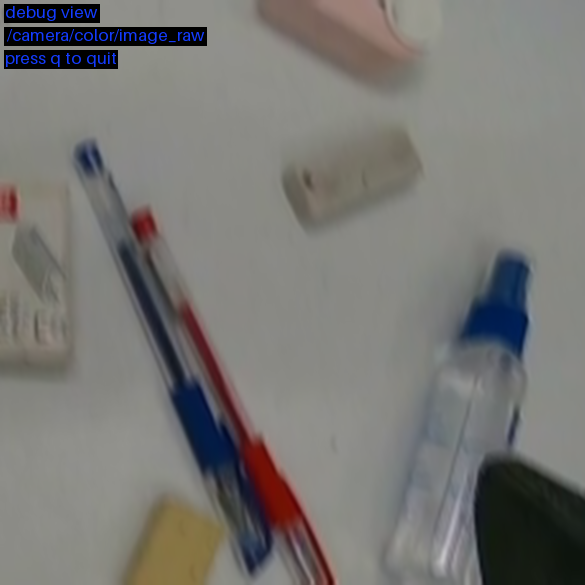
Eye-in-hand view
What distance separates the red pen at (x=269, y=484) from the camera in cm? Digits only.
32.9
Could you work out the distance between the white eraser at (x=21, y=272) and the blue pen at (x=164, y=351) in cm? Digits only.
5.6
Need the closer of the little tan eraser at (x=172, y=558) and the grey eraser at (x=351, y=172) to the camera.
little tan eraser
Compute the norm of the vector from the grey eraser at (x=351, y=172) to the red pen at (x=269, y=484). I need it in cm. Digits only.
11.7
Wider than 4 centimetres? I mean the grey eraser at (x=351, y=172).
Nope
